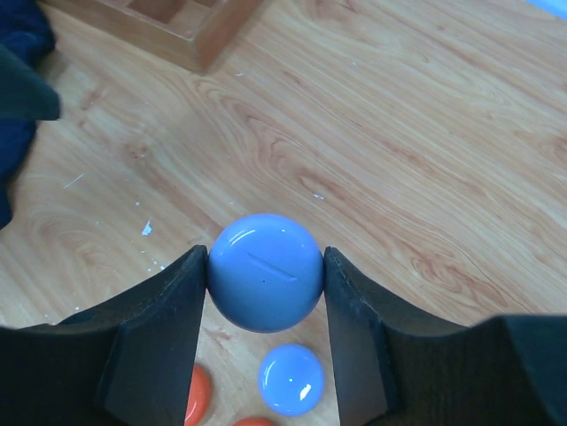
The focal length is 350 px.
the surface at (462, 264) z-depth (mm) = 295
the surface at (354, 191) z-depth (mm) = 322
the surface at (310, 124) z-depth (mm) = 349
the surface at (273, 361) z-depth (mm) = 254
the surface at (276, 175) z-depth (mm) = 330
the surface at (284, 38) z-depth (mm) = 391
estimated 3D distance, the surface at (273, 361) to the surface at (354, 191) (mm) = 164
